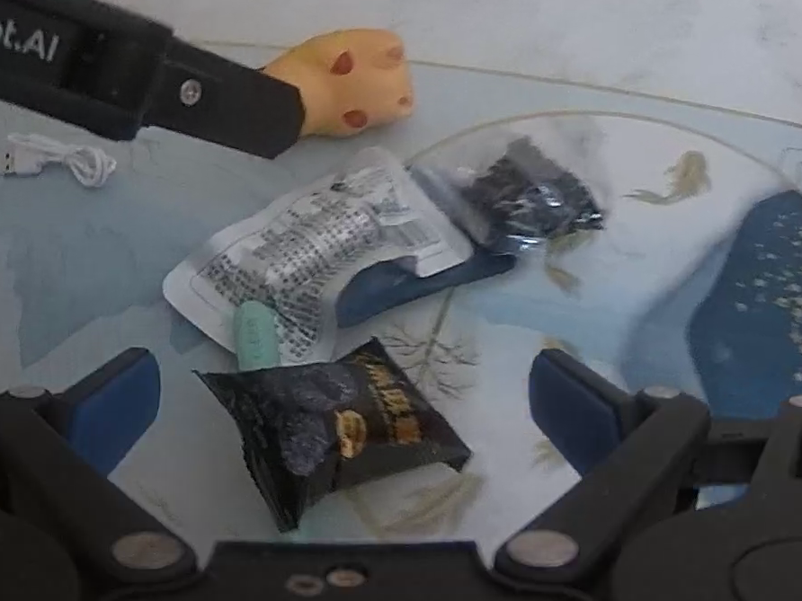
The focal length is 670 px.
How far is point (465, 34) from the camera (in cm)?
37.8
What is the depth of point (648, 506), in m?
0.063
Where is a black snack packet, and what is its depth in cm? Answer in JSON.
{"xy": [340, 425], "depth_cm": 17.7}
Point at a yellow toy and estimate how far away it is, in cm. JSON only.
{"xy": [354, 80], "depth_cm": 29.2}
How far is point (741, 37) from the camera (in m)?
0.362
